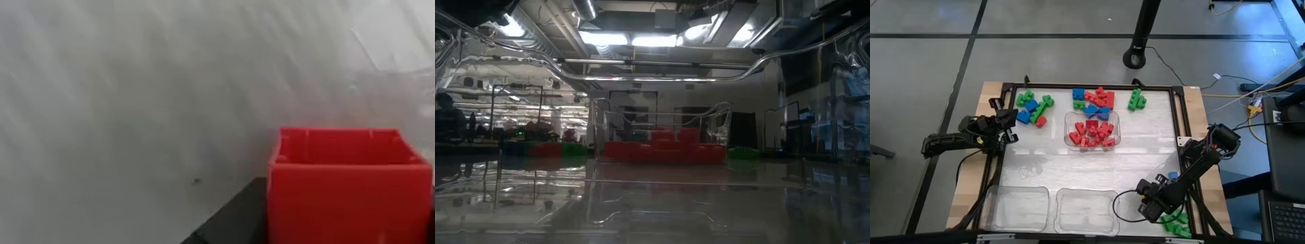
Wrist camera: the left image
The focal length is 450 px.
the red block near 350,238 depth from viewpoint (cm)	7.7
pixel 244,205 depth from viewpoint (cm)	8.4
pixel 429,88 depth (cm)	10.8
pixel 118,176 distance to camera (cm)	12.5
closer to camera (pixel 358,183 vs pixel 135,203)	pixel 358,183
